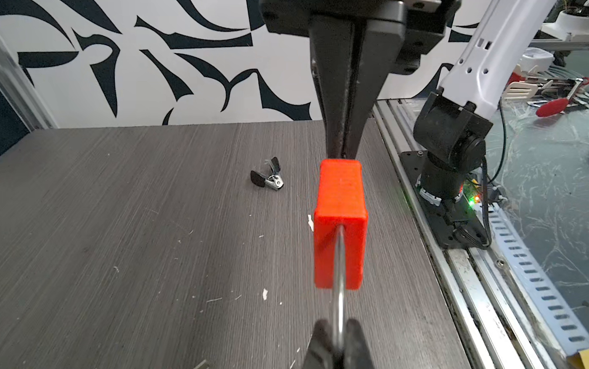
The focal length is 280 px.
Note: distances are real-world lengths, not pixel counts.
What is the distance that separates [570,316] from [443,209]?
178 mm

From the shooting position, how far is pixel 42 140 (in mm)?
627

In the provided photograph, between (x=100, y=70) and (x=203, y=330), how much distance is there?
0.572m

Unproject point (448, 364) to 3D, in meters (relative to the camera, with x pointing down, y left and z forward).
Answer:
(0.168, -0.155, 0.267)

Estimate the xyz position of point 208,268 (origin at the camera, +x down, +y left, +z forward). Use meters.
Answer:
(0.097, 0.103, 0.376)

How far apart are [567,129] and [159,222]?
787 mm

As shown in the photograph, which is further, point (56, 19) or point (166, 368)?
point (56, 19)

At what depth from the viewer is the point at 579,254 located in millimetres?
325

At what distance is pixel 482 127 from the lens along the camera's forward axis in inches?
12.41

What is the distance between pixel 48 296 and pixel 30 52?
0.497 m

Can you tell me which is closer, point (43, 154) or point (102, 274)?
point (102, 274)

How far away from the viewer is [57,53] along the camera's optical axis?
62.5cm

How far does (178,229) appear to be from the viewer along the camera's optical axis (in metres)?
0.428

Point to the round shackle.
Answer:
(338, 307)

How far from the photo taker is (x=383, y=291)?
1.076 feet

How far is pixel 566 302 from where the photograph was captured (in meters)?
0.286

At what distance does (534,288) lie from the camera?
30.2 centimetres

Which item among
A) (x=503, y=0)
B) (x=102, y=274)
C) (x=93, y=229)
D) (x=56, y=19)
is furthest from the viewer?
(x=56, y=19)
